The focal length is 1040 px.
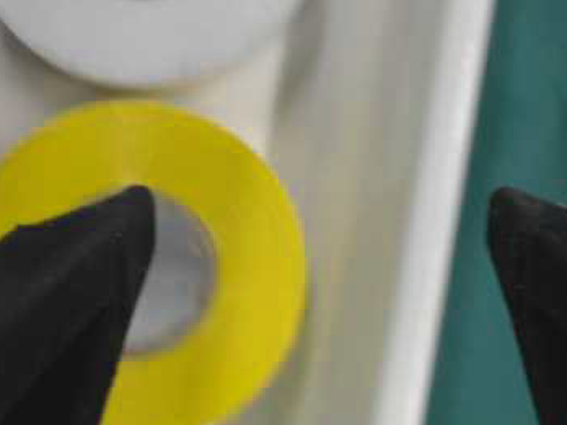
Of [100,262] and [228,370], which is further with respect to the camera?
[228,370]

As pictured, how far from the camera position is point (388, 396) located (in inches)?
7.80

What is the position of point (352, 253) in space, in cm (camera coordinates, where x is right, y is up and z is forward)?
(1.5, -0.9, 23.1)

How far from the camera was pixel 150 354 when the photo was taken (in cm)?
21.9

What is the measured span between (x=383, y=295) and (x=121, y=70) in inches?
2.89

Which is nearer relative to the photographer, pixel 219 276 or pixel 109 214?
pixel 109 214

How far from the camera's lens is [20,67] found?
239 mm

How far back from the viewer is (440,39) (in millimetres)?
203

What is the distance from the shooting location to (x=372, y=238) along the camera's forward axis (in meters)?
0.22

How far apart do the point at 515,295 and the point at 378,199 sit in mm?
72

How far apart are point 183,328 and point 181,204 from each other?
1.03 inches

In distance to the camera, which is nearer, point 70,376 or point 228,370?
point 70,376

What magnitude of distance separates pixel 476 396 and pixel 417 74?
0.257 ft

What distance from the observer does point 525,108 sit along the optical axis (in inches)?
9.55

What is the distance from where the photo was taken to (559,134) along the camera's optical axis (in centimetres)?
24.3

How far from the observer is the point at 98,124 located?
0.22m

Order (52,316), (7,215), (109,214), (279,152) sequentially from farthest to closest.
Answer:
1. (279,152)
2. (7,215)
3. (109,214)
4. (52,316)

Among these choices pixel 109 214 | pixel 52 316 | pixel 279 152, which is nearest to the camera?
pixel 52 316

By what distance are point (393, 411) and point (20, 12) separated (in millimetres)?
114

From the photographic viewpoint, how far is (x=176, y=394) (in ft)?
0.72

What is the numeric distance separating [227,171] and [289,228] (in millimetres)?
18

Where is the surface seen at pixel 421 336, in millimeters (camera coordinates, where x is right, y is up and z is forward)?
(26, -24, 199)

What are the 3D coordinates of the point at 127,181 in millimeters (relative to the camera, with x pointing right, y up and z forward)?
(-33, 7, 220)
